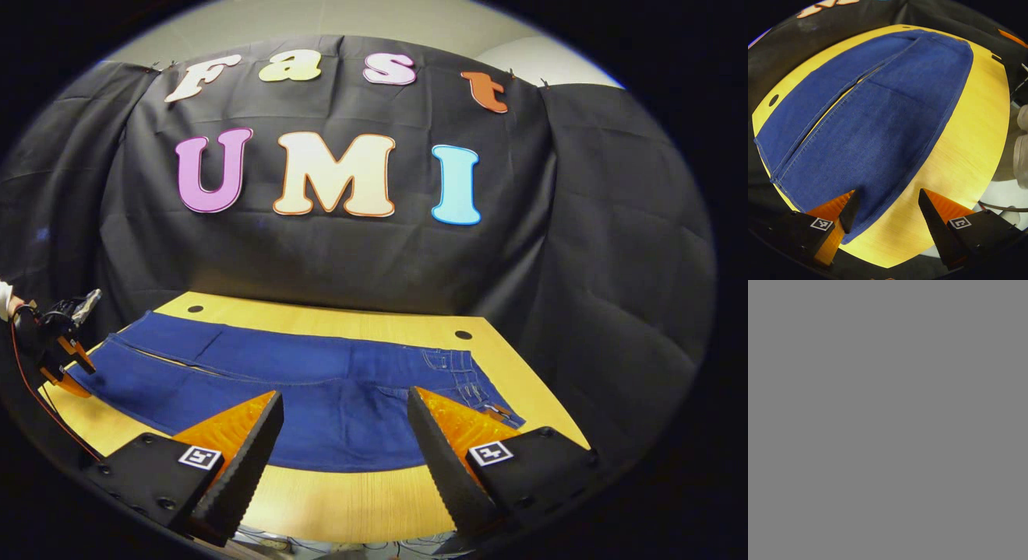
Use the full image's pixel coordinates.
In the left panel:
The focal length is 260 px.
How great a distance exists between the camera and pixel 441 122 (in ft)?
2.100

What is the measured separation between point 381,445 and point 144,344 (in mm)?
589

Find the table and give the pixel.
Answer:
(345, 501)

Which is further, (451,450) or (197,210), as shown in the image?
(197,210)

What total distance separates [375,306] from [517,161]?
78.1 centimetres

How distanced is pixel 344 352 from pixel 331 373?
0.269 ft

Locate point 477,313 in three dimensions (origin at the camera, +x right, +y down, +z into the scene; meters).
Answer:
(0.363, 0.131, 0.815)

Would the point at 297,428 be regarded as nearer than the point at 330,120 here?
Yes

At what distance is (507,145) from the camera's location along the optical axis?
2.213ft

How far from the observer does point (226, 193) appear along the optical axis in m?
0.596

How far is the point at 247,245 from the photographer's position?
66.2 centimetres

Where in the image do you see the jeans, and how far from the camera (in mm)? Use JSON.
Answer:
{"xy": [313, 388], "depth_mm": 403}

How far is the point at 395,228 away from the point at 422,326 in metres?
0.328

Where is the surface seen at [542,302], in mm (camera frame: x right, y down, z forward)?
(657, 94, 803)

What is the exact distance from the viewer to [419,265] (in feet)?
2.429

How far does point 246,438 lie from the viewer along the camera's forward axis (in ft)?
0.258

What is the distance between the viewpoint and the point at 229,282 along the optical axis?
696mm

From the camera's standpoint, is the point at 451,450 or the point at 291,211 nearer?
the point at 451,450

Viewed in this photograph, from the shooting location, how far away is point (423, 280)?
2.482 feet
